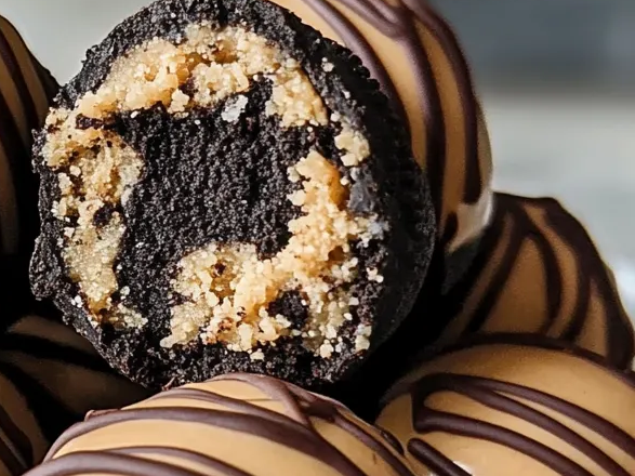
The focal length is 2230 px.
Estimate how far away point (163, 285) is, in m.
0.230
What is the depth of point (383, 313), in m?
0.220
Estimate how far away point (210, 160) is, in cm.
22.5
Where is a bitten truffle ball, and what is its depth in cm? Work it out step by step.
Position in the image: (227, 200)
Endpoints: (71, 84), (395, 325)
Apparent size = √((395 − 71)² + (325 − 84)²) = 404 px
True size ≈ 4.1 cm
Depth = focal length × true size ÷ apparent size = 2230 × 4.1 ÷ 404 = 22.6 cm
